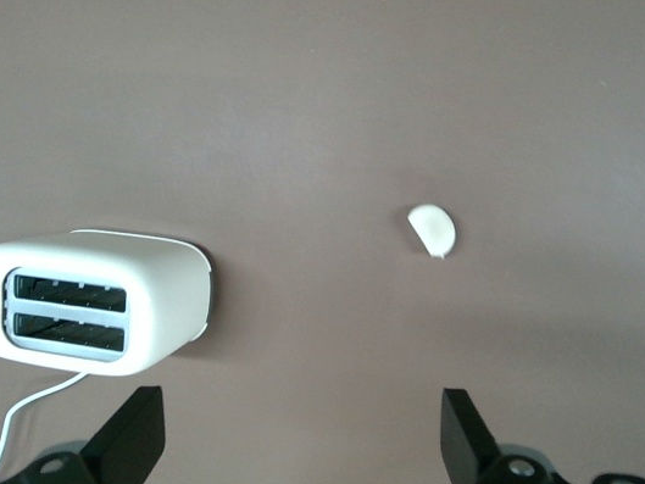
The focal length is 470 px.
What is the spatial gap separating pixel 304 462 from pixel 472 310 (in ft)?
1.000

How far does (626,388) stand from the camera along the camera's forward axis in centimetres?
56.6

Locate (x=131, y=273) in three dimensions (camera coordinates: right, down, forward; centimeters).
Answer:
(-19.2, 3.2, 47.7)

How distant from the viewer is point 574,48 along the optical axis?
1.764ft

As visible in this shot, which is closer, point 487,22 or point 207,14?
point 487,22

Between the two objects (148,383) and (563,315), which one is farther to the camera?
(148,383)

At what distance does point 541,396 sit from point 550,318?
10.0cm

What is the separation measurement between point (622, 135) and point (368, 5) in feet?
1.107

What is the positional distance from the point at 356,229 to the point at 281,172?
0.396 feet

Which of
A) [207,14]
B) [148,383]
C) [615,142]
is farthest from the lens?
[148,383]

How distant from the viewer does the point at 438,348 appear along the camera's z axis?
596 mm

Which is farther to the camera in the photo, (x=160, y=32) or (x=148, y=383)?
(x=148, y=383)

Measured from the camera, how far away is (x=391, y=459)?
619 mm

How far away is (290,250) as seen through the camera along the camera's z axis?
0.612 m

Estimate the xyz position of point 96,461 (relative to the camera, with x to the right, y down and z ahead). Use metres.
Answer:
(-0.054, 0.053, 0.114)

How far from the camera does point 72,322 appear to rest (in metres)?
0.534

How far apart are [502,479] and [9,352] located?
561mm

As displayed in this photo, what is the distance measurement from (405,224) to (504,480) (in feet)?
1.630

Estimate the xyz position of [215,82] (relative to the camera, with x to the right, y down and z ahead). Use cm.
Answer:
(-13.7, -20.5, 60.5)

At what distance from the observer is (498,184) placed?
0.566m

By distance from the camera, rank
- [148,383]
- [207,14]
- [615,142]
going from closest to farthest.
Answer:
1. [615,142]
2. [207,14]
3. [148,383]

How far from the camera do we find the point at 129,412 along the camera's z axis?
0.132 meters

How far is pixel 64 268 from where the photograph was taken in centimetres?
49.5
